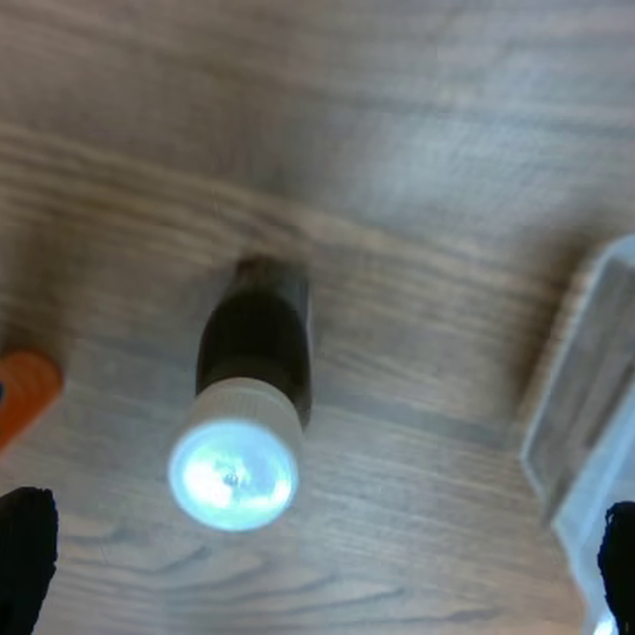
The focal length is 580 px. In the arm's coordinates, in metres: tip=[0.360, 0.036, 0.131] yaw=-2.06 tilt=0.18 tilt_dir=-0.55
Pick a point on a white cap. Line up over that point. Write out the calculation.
White cap: pixel (231, 464)
Where the gripper would land: (321, 308)
Offset right in the image ≈ -0.020 m
Offset up in the image ≈ -0.005 m
Image right, in the arm's axes = (cos(yaw), sin(yaw)) = (cos(-2.06), sin(-2.06)) = (-0.470, -0.883)
Image up, in the arm's axes = (-sin(yaw), cos(yaw)) = (0.883, -0.470)
Move = offset right × image right + offset up × image up = -0.020 × (-0.470, -0.883) + (-0.005) × (0.883, -0.470) = (0.005, 0.020) m
New position = tip + move = (0.360, 0.036) + (0.005, 0.020) = (0.365, 0.056) m
Distance to move = √(0.005² + 0.020²) = 0.021 m
Lined up before the move (within 0.02 m)? 0.021 ≥ 0.02, so no
